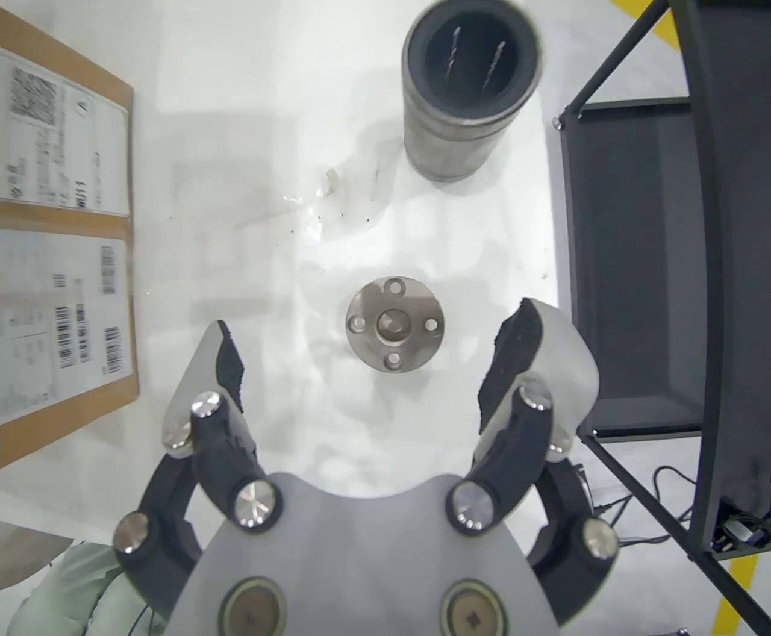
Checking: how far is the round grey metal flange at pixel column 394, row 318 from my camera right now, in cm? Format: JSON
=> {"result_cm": 15.9}
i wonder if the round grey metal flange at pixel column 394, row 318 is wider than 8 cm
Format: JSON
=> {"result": false}
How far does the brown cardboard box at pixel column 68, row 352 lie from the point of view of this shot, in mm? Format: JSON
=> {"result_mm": 167}
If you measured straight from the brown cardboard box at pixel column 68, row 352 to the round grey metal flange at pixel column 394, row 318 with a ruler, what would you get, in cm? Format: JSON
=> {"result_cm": 20.0}
